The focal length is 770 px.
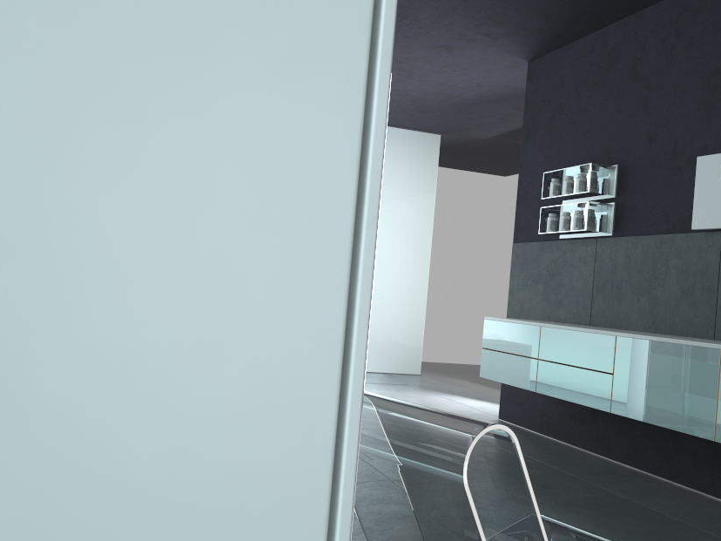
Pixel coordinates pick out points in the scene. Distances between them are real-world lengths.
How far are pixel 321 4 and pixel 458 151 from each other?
12933 mm

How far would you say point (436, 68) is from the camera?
8.71 meters

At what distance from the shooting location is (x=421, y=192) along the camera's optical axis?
12.0 m

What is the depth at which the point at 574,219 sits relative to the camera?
22.4 ft

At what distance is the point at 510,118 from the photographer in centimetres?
1077

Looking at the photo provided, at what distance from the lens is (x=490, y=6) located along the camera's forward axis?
677 cm

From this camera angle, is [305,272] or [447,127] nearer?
[305,272]

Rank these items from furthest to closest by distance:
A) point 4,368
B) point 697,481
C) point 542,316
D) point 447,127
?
1. point 447,127
2. point 542,316
3. point 697,481
4. point 4,368

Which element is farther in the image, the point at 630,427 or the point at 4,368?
the point at 630,427

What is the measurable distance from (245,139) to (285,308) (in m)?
0.16

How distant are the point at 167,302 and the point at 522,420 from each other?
7.40 m

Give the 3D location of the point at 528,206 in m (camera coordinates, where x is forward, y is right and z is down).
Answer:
(7.98, 1.73, -0.66)

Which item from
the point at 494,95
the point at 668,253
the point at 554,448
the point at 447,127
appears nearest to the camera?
the point at 668,253

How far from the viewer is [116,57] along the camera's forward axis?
25.7 inches

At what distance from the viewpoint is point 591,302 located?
6815 mm

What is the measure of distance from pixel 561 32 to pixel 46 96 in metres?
7.27

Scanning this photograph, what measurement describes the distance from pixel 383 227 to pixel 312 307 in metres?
11.1

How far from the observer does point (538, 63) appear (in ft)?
26.4

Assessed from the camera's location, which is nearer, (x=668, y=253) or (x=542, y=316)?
(x=668, y=253)

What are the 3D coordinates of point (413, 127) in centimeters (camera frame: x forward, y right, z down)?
(1184, 81, -219)

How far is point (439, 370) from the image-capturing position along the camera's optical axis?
13.3 metres

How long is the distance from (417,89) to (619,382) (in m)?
5.42

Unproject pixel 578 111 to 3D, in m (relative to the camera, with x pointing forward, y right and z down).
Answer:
(7.30, 2.05, -1.50)
